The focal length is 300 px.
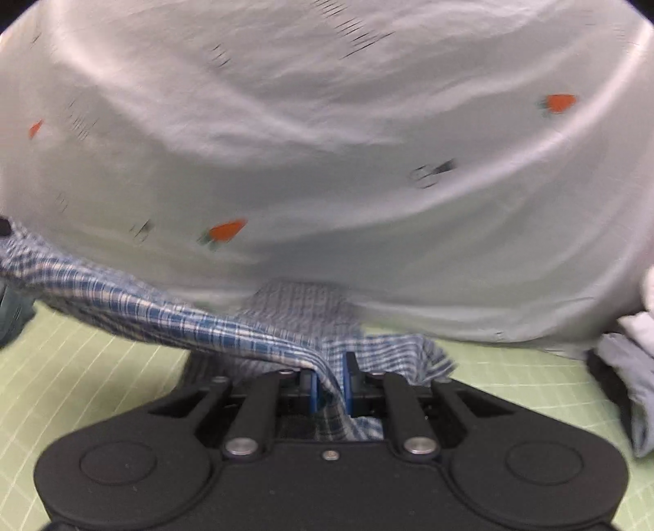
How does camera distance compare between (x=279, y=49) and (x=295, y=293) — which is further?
(x=295, y=293)

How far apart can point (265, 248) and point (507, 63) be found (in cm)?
42.3

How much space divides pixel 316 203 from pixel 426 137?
6.31 inches

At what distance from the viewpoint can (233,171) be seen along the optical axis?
0.35m

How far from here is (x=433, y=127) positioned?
31.6 centimetres

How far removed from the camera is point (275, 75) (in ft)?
0.98

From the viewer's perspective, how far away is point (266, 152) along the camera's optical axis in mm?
340

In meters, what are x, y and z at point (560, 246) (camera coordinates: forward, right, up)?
(0.361, 0.346, 0.051)

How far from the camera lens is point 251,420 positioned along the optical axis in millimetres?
65

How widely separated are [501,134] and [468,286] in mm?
225

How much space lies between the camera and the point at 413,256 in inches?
16.04

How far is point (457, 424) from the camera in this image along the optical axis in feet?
0.21

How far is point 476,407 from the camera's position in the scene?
73 millimetres

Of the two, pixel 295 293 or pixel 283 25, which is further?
pixel 295 293

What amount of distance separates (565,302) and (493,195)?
0.23 meters

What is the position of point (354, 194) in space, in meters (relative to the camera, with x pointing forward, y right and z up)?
(0.365, 0.028, 0.107)

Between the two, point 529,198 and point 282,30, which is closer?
point 282,30

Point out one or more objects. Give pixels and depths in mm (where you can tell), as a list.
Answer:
- plaid cloth (172,315)
- mat (102,368): 287 mm
